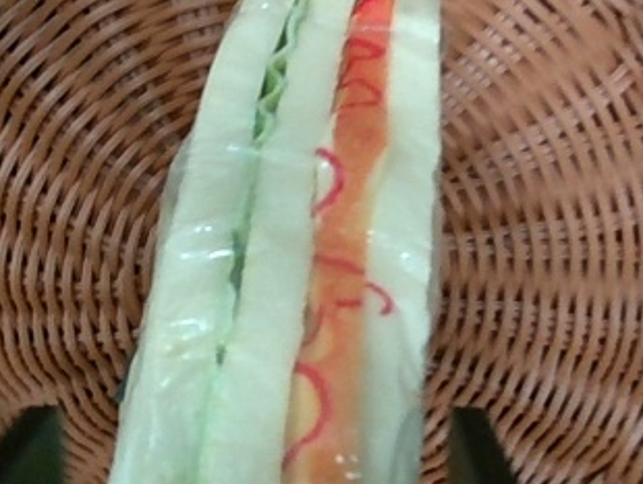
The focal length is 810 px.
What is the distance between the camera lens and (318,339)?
0.449 feet

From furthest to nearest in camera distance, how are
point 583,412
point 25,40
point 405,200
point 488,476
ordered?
1. point 583,412
2. point 25,40
3. point 405,200
4. point 488,476

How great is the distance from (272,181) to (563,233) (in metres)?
0.101

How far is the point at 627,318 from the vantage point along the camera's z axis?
0.223m

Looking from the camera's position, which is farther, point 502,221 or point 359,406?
point 502,221

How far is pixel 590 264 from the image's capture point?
21.9 centimetres

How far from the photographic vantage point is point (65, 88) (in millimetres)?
215

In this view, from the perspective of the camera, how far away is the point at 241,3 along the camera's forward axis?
0.611ft

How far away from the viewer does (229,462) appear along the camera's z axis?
12.7 centimetres

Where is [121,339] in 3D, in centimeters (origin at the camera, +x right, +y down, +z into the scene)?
(-5.8, 2.8, 23.7)

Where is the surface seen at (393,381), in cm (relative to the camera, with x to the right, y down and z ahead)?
(1.2, 2.3, 13.9)

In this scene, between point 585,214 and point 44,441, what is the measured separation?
0.145m

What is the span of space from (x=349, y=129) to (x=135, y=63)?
0.263 feet

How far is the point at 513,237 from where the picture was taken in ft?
0.723

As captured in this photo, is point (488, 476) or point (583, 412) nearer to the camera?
point (488, 476)

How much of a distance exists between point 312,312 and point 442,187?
90 mm

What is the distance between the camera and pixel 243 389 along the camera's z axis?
13.2 centimetres
